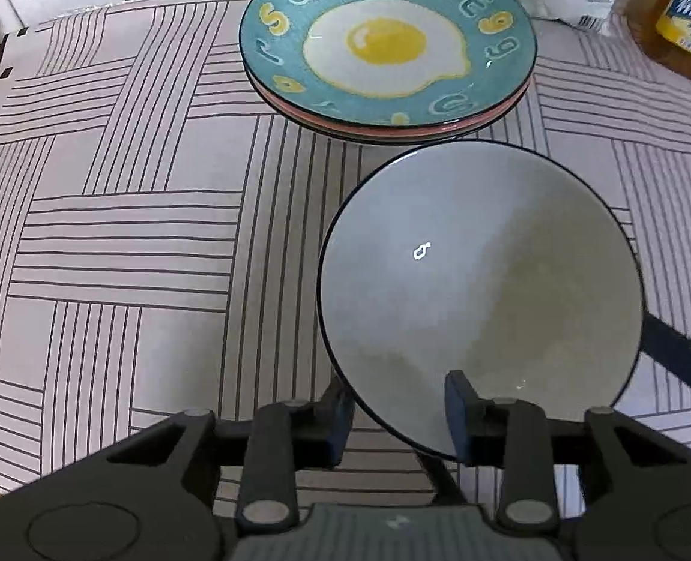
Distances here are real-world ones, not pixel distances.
The distance from the spot at pixel column 544, row 221 to the spot at pixel column 142, row 359 is 23 cm.
The spot at pixel column 269, row 546 lies at roughly 6 cm from the camera.
From the viewpoint of this photo, the spot at pixel column 422, row 472 is 22 cm away.
The z-distance from the camera to the spot at pixel column 142, row 359 is 25 cm.
The spot at pixel column 161, row 205 sits 28 cm from the camera.
The direct distance between the spot at pixel column 422, row 472 and the spot at pixel column 269, row 546 works out to 19 cm.
From the camera's viewpoint, the farther of the spot at pixel column 544, row 221 and the spot at pixel column 156, row 356 is the spot at pixel column 156, row 356.
The distance between the camera and the spot at pixel column 341, row 272 comes out to 16 cm.
